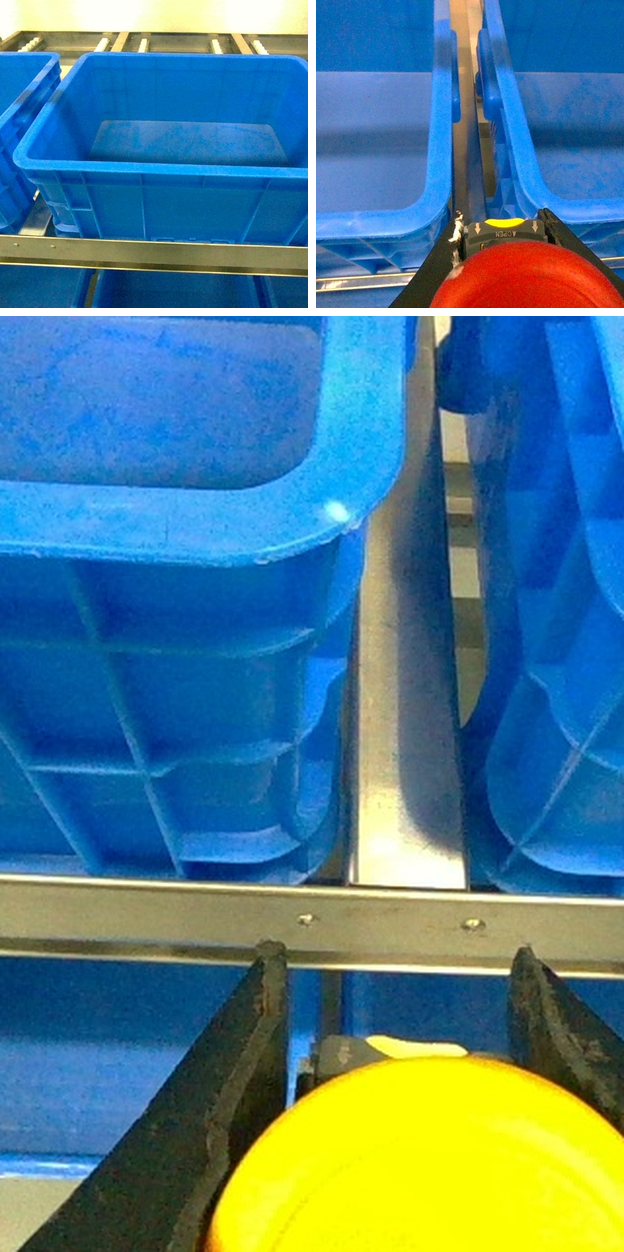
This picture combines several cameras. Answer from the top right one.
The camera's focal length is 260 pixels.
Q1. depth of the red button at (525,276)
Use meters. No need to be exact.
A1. 0.06 meters

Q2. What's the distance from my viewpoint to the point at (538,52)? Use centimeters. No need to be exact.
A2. 42 centimeters

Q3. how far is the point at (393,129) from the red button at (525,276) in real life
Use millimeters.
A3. 345 millimeters

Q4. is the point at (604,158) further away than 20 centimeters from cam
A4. Yep

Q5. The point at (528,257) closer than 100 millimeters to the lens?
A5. Yep

